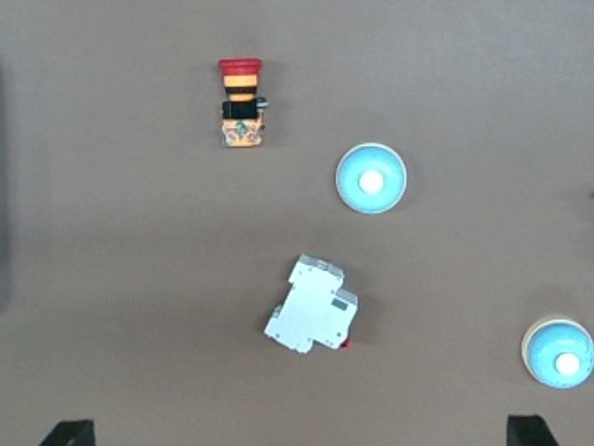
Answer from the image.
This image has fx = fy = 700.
Range to the surface at [425, 176]?
(A) 43.7 centimetres
(B) 63.3 centimetres
B
Estimate the camera's range to the surface at [118, 419].
(A) 70.4 centimetres
(B) 44.4 centimetres
(C) 111.7 centimetres
(D) 177.1 centimetres
A
what's the real distance the surface at [387, 159] to the surface at [287, 282]
(A) 30.9 centimetres
(B) 15.2 centimetres
B
